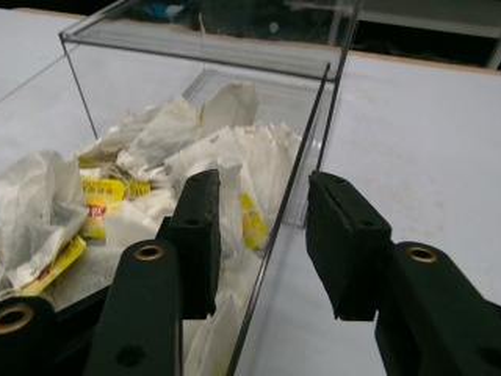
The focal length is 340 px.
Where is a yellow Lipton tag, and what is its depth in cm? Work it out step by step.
Location: (255, 231)
Edge pixels: (251, 200), (256, 248)
Size in the image = √((256 − 251)² + (248 − 200)²) = 48 px
Actual size ≈ 2.3 cm
Depth = focal length × actual size / size in the image = 340 × 2.3 / 48 = 16.3 cm
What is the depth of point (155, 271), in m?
0.07
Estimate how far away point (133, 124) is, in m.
0.22
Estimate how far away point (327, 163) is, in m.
0.28
